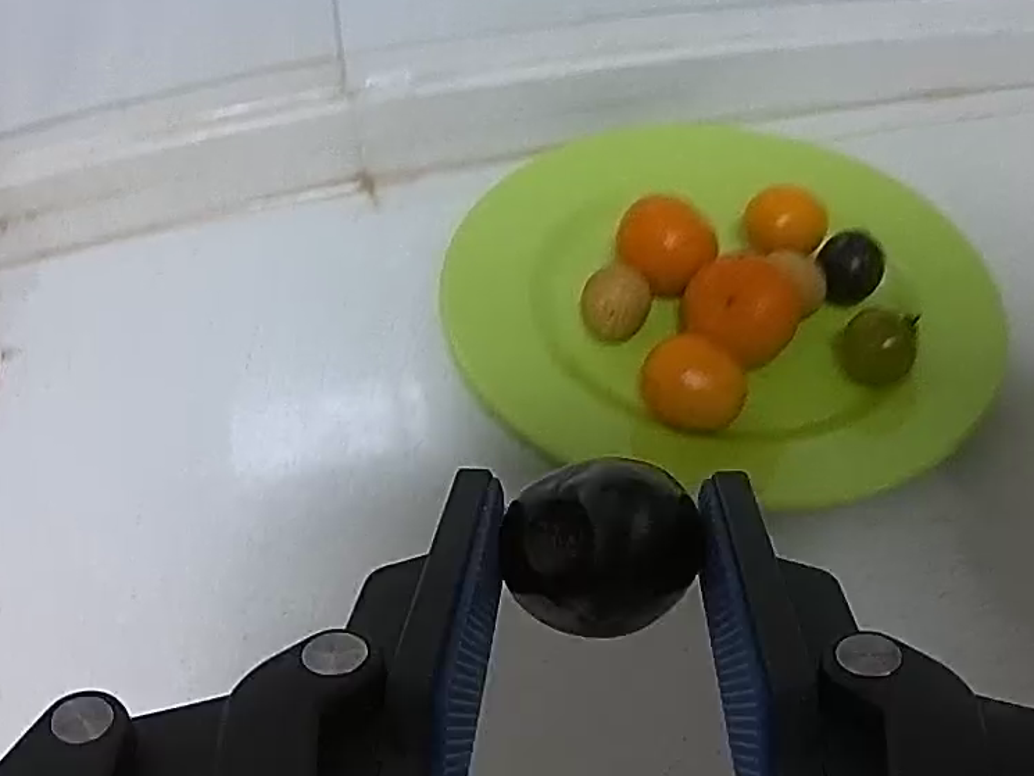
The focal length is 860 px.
With the dark round fruit at (605, 542) as reference, answer right or left: where is the green plate at (820, 442) in the image?
Answer: right
Do you think the dark round fruit at (605, 542) is too wide for the gripper fingers if they open to 1 cm?
Answer: Yep.
Versus the dark round fruit at (605, 542), is the green plate at (820, 442) closer or farther in camera depth?
Answer: farther
